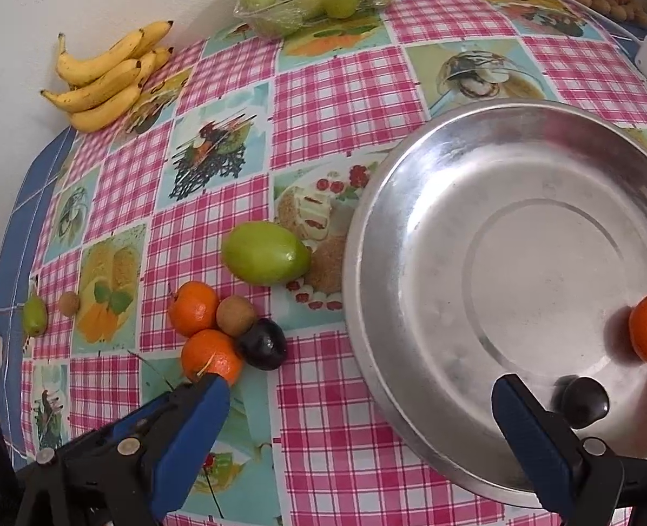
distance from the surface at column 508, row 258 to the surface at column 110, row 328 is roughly 323 millimetres
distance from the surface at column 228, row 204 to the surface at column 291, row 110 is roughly 102 millimetres
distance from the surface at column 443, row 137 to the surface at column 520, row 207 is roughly 66 millimetres
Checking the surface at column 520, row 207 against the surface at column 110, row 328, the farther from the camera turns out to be the surface at column 110, row 328.
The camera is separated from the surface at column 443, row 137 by 185 millimetres.
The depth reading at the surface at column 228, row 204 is 253 millimetres.
